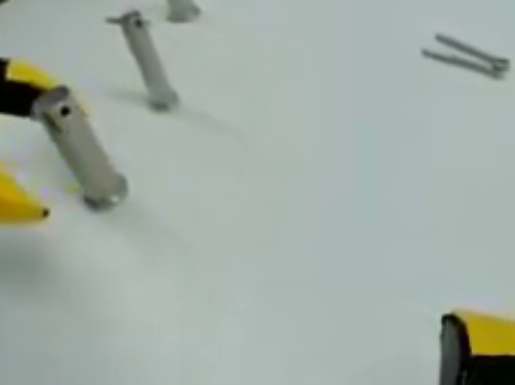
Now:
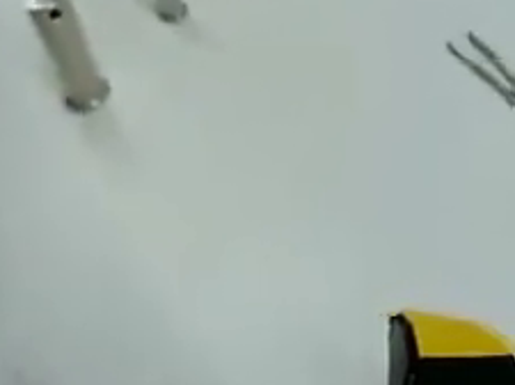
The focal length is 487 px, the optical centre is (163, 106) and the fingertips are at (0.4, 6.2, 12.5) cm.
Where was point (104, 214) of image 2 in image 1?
[156, 292]
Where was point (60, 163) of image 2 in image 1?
[96, 261]
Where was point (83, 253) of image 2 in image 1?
[146, 334]
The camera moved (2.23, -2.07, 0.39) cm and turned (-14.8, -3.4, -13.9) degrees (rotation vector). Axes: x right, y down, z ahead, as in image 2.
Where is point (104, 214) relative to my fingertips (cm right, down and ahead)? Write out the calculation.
Match in image 1: (156, 292)
Lens distortion: too large to triangulate
Depth ≈ 19.9 cm
Right of the camera = (x - centre x) * depth / focal length = (104 - 163) * 19.9 / 487 = -2.4 cm
Down from the camera = (y - centre y) * depth / focal length = (214 - 106) * 19.9 / 487 = 4.4 cm
From the fingertips = (right, down, depth) - fingertips = (-2.4, 4.4, 19.9) - (0.4, 6.2, 12.5) = (-2.8, -1.8, 7.4) cm
Would the fingertips close on that exact spot? no
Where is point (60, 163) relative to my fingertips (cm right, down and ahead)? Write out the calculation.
Match in image 1: (96, 261)
Lens distortion: small
With the camera's turn undone = (96, 261) rotated by (14.8, 3.4, 13.9) degrees = (109, 115)
Shift in x = 109 - 60 = 49 px
Pixels from centre = 109 - 163 = -54 px
Depth = (focal length * move right - pixels from centre * move ahead) / shift = (487 * 2.23 - (-54) * 0.39) / 49 = (1086.01 - (-21.06)) / 49 = 1107.07 / 49 = 22.6 cm
Right of the camera = (x - centre x) * depth / focal length = (60 - 163) * 22.6 / 487 = -4.8 cm
Down from the camera = (y - centre y) * depth / focal length = (163 - 106) * 22.6 / 487 = 2.6 cm
From the fingertips = (right, down, depth) - fingertips = (-4.8, 2.6, 22.6) - (0.4, 6.2, 12.5) = (-5.2, -3.6, 10.1) cm
Would the fingertips close on that exact spot? no
